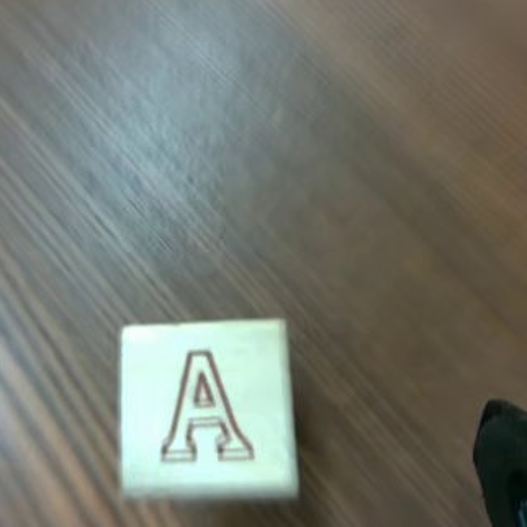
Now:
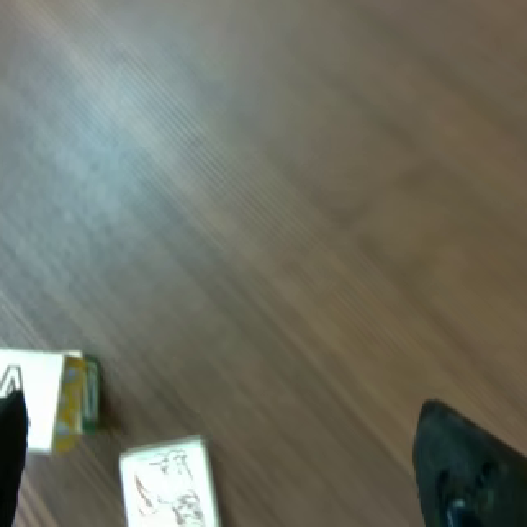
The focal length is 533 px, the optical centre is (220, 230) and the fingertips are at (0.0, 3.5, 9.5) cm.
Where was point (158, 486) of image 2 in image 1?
out of view
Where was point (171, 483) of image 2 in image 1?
out of view
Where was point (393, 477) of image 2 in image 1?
out of view
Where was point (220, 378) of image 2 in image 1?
[458, 376]
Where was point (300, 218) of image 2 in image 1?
out of view
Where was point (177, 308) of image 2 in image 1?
[385, 268]
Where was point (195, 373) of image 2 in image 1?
[421, 367]
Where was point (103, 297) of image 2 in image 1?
[274, 248]
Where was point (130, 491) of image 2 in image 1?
out of view
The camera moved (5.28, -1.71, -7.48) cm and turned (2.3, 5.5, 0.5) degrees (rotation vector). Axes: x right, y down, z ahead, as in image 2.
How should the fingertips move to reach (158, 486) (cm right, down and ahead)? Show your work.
Match in image 1: out of view, so can't triangulate
Depth by eye ~ 20.0 cm
Right of the camera = (x - centre x) * depth / focal length = (158 - 220) * 20.0 / 533 = -2.3 cm
Down from the camera = (y - centre y) * depth / focal length = (486 - 230) * 20.0 / 533 = 9.6 cm
From the fingertips = (right, down, depth) - fingertips = (-2.3, 9.6, 20.0) - (0.0, 3.5, 9.5) = (-2.3, 6.1, 10.5) cm
Is that point where the fingertips would close? no
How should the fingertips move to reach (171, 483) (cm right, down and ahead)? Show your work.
Match in image 1: out of view, so can't triangulate
Depth by eye ~ 20.0 cm
Right of the camera = (x - centre x) * depth / focal length = (171 - 220) * 20.0 / 533 = -1.8 cm
Down from the camera = (y - centre y) * depth / focal length = (483 - 230) * 20.0 / 533 = 9.5 cm
From the fingertips = (right, down, depth) - fingertips = (-1.8, 9.5, 20.0) - (0.0, 3.5, 9.5) = (-1.8, 6.0, 10.5) cm
Is that point where the fingertips would close? no
